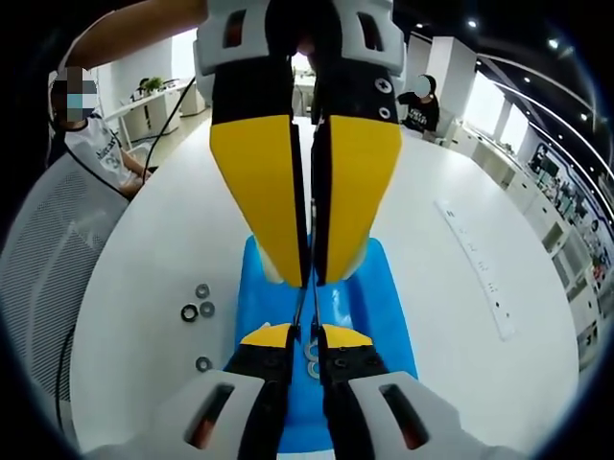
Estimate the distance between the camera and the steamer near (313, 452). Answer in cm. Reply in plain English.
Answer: I don't see the steamer anywhere in the frame.
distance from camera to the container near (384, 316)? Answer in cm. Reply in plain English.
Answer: The container near (384, 316) has a depth from the camera of 15.3 centimeters.
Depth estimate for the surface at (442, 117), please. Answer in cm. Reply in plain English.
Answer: The estimated depth of the surface at (442, 117) from the camera is 154.5 centimeters.
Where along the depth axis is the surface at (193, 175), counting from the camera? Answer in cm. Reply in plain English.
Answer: From the viewpoint of this photo, the surface at (193, 175) is 31.5 centimeters away.
